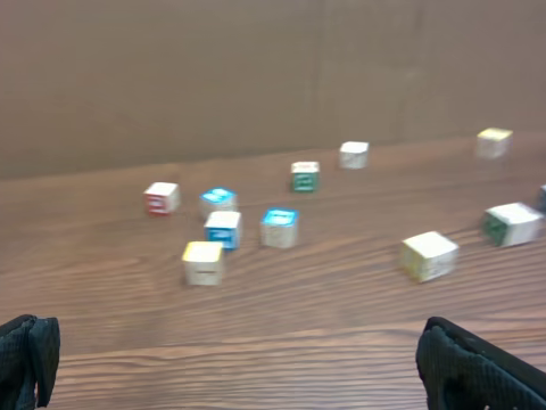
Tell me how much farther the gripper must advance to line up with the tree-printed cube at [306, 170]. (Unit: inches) 15.2 inches
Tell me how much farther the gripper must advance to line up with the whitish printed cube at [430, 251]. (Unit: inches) 8.1 inches
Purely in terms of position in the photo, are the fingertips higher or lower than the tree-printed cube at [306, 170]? lower
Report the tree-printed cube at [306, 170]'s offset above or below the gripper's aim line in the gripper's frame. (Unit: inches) down: 3.9 inches
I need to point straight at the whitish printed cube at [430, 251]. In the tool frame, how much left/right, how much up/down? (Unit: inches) right: 7.3 inches, then down: 4.2 inches
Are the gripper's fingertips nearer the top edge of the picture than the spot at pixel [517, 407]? yes
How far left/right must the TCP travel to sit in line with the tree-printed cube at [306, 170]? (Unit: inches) right: 4.3 inches
